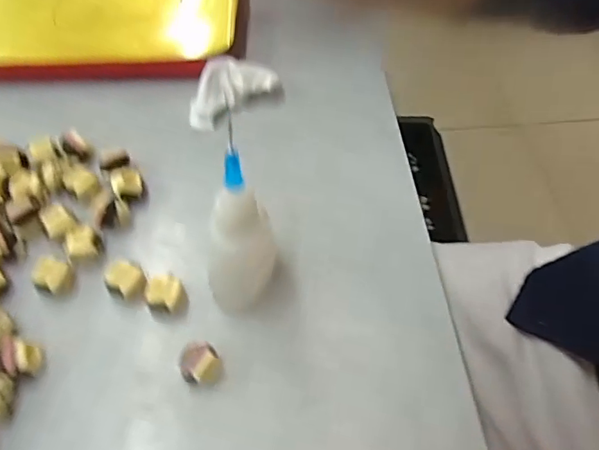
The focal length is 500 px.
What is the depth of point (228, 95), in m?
0.281
